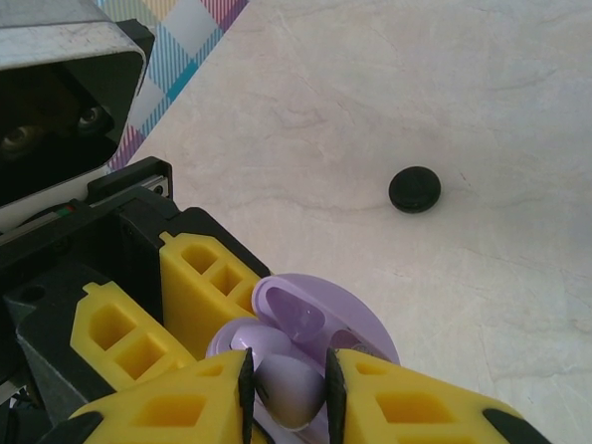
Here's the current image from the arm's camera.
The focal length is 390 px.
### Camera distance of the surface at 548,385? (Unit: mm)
The depth is 286 millimetres.

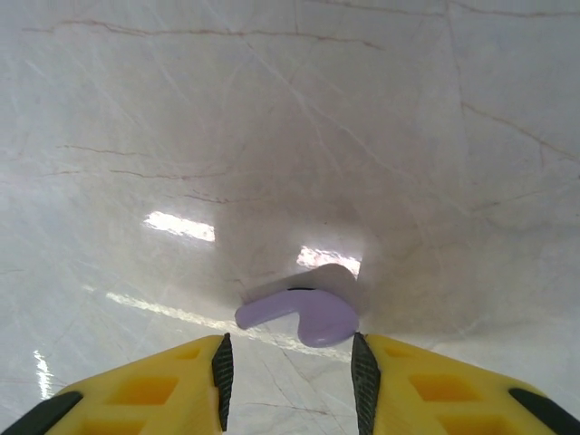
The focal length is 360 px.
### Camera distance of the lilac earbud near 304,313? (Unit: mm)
The depth is 95 millimetres.

